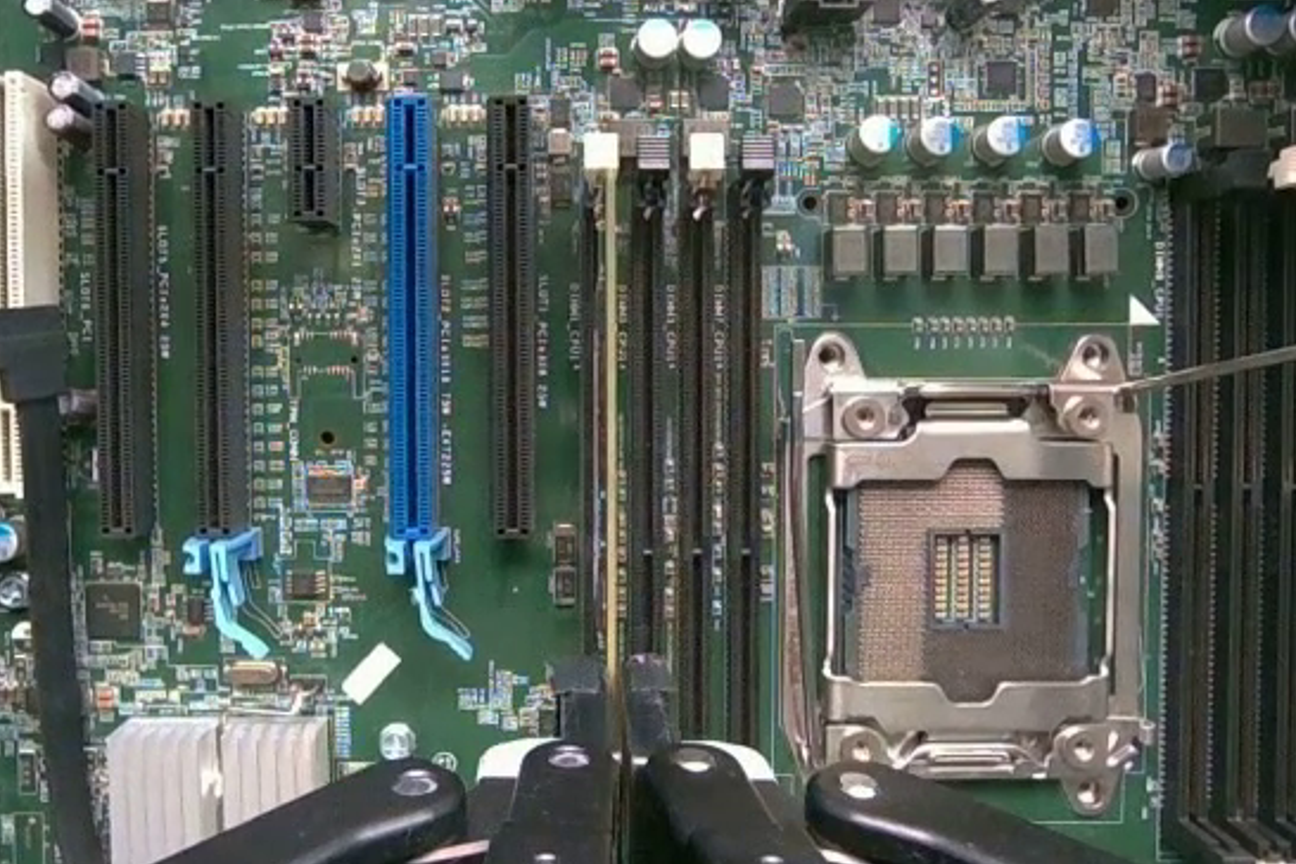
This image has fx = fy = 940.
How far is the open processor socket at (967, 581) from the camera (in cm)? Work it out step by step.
True size ≈ 8.3 cm
Edge pixels: (967, 383), (967, 777)
Apparent size = 777 - 383 = 394 px
Distance from the camera = focal length × true size / apparent size = 940 × 8.3 / 394 = 19.8 cm
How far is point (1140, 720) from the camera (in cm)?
19.6
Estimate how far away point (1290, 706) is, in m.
0.197
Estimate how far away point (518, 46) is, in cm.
19.7
